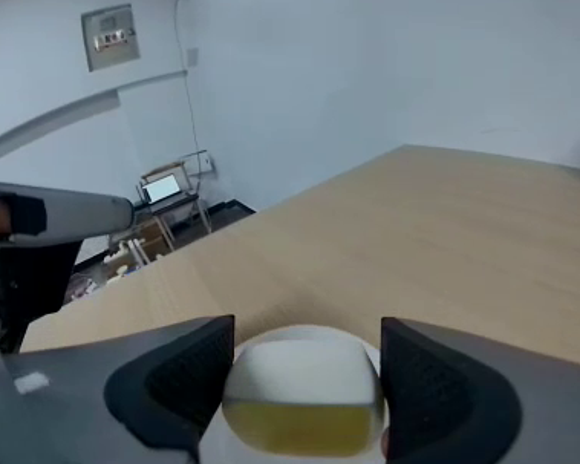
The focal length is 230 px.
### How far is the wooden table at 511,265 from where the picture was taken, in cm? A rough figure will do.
18 cm

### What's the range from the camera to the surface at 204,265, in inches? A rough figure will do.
12 in

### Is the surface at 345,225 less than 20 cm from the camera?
No

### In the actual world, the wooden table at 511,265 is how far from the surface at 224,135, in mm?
1784 mm

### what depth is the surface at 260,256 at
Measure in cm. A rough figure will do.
30 cm

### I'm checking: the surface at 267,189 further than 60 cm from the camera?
Yes

